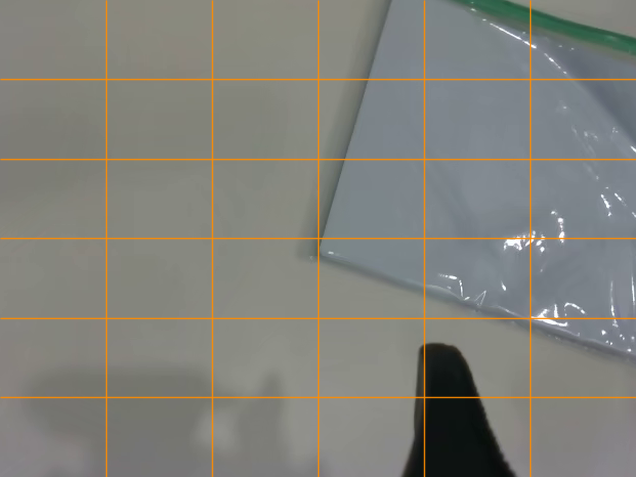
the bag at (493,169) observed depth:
17.2 inches
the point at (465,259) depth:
16.5 inches
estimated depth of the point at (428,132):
17.1 inches
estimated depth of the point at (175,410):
14.3 inches
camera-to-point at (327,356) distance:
15.3 inches
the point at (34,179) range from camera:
14.8 inches
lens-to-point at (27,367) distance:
13.8 inches
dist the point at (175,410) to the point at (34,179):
6.3 inches
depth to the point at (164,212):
15.3 inches
